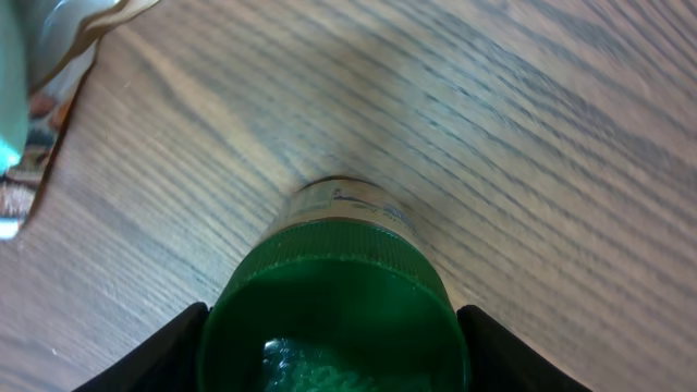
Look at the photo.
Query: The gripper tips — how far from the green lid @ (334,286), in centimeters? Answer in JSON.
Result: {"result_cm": 2.4}
